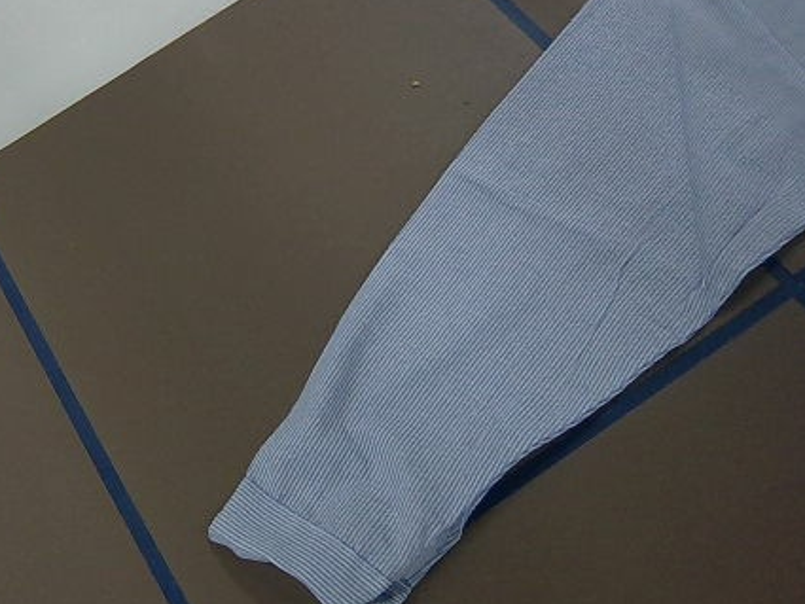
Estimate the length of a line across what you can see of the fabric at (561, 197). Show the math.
Physical span ≈ 18.6 cm
Edge pixels: (487, 121), (692, 331)
Apparent span = √((692 − 487)² + (331 − 121)²) = 293 px
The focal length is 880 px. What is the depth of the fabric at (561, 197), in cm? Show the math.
Depth = focal length × physical span / apparent span = 880 × 18.6 / 293 = 55.9 cm
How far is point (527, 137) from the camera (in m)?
0.582
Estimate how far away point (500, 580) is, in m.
0.484
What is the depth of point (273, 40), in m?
0.650
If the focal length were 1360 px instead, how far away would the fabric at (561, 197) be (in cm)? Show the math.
Depth = focal length × physical span / apparent span = 1360 × 18.6 / 293 = 86.3 cm
